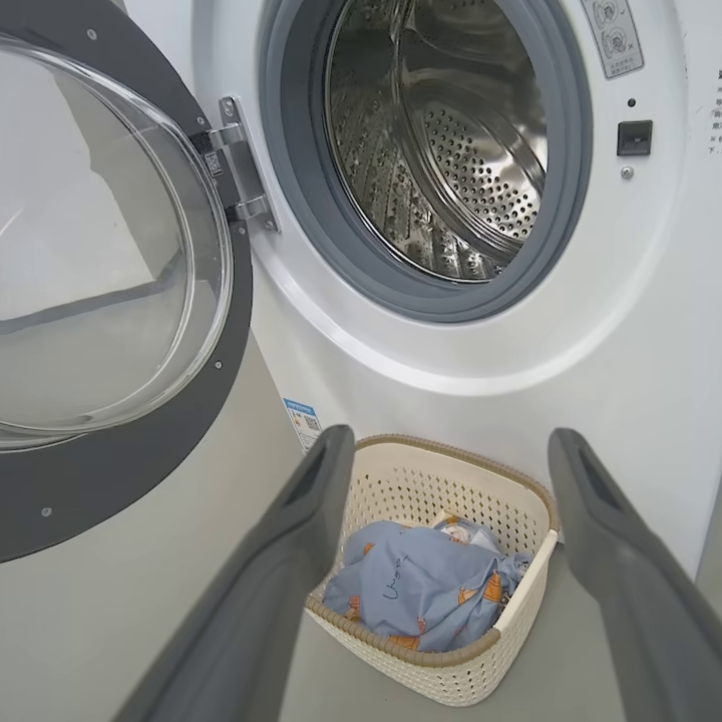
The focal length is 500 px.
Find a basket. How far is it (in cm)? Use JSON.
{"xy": [420, 479], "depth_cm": 60.3}
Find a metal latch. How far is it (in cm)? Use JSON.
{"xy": [229, 153], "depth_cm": 48.1}
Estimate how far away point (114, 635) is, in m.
0.572
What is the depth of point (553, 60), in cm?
32.1
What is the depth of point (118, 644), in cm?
56.2
